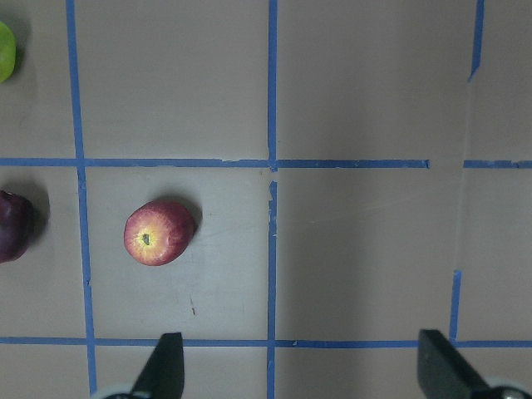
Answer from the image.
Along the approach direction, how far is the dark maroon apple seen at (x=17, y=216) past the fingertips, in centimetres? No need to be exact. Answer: 28 centimetres
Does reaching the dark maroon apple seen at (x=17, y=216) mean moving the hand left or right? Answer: left
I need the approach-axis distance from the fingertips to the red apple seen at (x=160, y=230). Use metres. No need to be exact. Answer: 0.26 metres
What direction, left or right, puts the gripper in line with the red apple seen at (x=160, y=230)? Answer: left
